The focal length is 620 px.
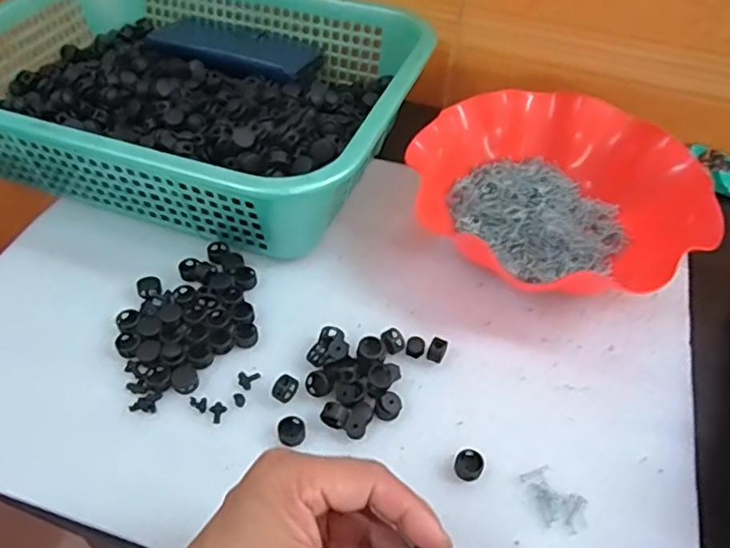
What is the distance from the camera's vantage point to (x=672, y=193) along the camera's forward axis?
1.615 feet

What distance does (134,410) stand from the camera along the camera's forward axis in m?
0.404

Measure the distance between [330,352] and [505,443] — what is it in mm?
128

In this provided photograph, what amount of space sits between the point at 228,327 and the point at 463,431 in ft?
0.586

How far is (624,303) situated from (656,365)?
0.189 ft

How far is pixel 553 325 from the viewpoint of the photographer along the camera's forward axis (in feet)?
1.530

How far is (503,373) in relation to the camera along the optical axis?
43.4 centimetres

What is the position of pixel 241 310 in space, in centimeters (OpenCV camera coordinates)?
(-9.0, 2.7, 45.5)

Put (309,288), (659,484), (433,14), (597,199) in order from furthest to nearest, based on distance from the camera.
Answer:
(433,14), (597,199), (309,288), (659,484)

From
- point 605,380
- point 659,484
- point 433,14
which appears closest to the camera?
point 659,484

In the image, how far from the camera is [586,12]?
1.870 ft

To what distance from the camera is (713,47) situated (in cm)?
54.8

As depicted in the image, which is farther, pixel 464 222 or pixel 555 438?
pixel 464 222

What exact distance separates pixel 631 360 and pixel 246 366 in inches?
10.71

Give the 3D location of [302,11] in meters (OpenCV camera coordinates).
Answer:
(-0.062, -0.262, 0.623)

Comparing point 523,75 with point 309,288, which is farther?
point 523,75

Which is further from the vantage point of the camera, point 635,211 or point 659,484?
point 635,211

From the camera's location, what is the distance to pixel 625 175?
0.530m

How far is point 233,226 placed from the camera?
47.2 centimetres

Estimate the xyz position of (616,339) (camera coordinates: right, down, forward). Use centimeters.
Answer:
(18.5, 4.8, 45.9)

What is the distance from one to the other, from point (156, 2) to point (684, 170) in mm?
547

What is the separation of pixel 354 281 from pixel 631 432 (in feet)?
0.728

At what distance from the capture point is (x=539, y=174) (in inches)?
21.53
